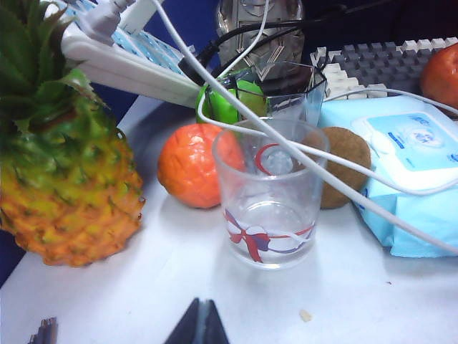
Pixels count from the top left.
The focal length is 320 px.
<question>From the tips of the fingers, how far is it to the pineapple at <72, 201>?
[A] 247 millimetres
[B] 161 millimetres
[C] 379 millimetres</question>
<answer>B</answer>
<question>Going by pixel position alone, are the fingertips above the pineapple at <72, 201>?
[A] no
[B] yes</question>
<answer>A</answer>
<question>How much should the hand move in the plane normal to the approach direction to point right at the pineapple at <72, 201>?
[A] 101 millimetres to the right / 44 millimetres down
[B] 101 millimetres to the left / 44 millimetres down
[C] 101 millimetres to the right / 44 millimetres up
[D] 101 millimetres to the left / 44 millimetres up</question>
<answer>B</answer>
